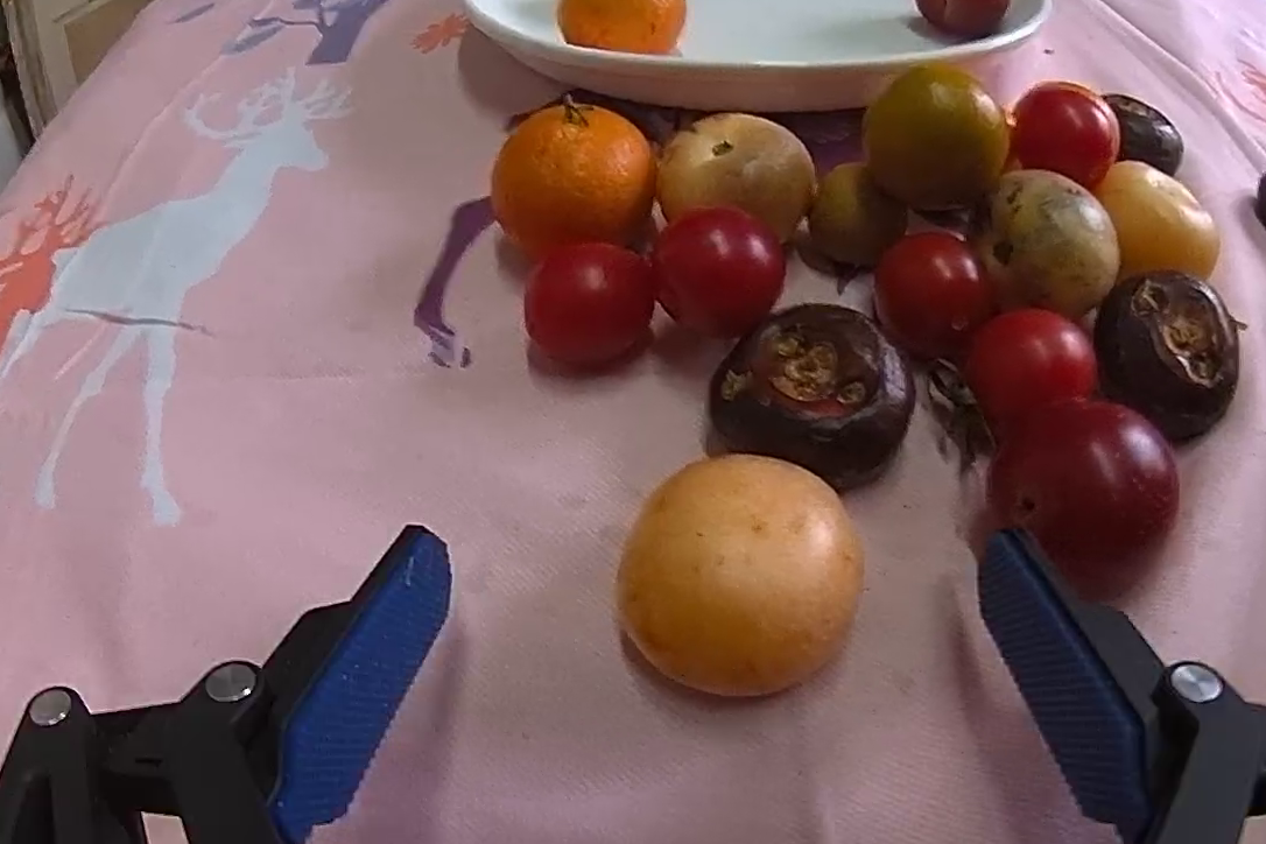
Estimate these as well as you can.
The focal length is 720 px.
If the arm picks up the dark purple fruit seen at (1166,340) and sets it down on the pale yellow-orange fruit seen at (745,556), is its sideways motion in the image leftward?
yes
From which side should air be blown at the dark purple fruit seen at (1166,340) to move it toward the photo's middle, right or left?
right
